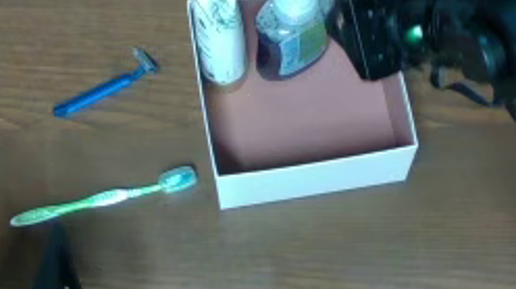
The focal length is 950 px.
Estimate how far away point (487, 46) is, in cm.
53.8
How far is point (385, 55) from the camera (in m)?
0.69
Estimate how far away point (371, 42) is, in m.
0.68
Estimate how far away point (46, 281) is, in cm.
70.0
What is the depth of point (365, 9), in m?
0.68
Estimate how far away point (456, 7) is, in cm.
61.6
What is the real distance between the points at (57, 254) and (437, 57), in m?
0.32
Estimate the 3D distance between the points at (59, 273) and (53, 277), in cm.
0.6
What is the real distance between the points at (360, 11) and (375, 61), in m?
0.04
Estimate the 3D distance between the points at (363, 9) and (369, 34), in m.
0.02
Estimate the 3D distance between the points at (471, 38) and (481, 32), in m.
0.008
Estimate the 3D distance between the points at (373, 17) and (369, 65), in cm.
3.4
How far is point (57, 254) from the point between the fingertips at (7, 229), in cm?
6.7
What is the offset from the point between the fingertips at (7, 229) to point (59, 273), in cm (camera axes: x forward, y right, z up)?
-5.8, 5.4, -3.0
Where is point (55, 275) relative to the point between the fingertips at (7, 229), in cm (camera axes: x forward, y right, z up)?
-6.0, 5.1, -3.1
